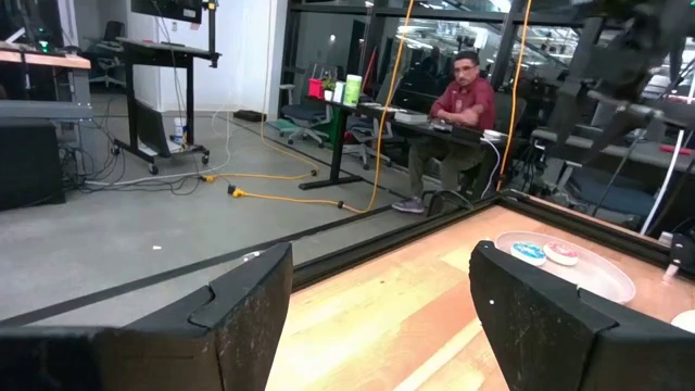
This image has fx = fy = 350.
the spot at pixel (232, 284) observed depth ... 0.07 metres.
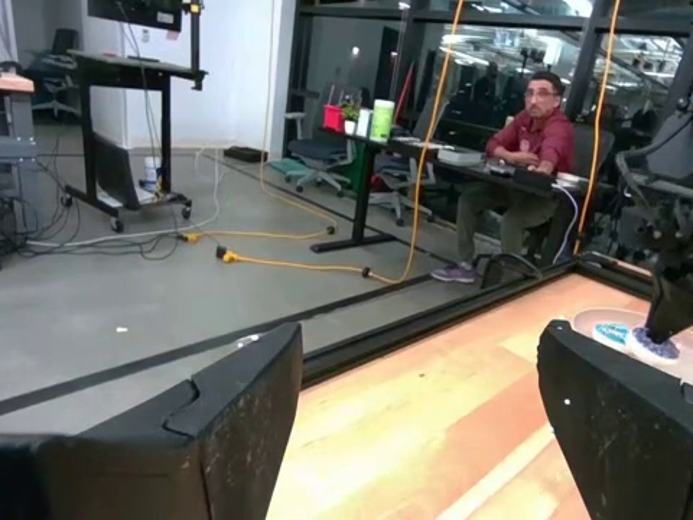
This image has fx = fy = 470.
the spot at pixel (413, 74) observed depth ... 3.49 metres.
